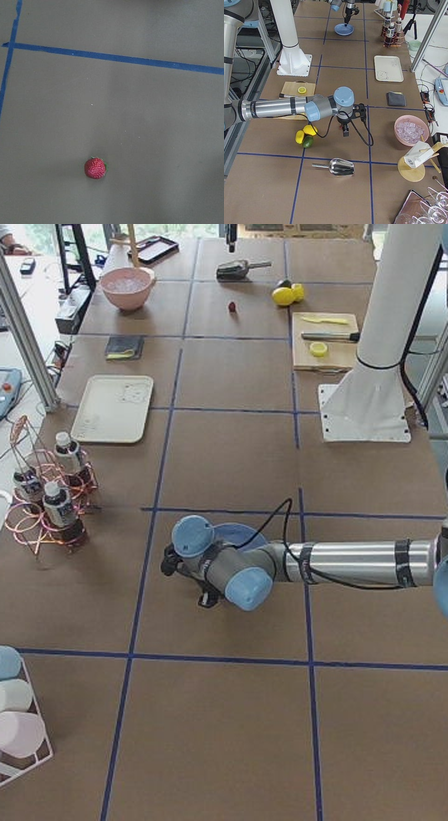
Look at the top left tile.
open gripper how much for the strawberry @ (96, 168)?
Around 3.1 centimetres

Can you tell how far the strawberry @ (96, 168) is from the camera?
Around 31.2 centimetres

